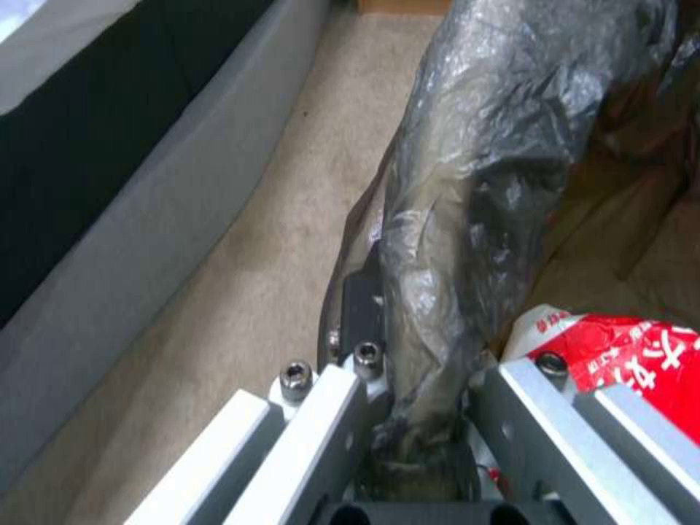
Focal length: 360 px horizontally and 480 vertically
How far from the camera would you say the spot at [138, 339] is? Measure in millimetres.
roughly 570 millimetres
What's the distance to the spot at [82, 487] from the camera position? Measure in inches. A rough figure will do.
roughly 18 inches
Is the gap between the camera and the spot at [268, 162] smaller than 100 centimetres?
yes
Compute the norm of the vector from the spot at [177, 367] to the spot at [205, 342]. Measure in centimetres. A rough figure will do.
roughly 5 centimetres
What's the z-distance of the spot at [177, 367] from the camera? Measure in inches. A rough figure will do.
roughly 21 inches
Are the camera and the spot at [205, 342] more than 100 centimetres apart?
no
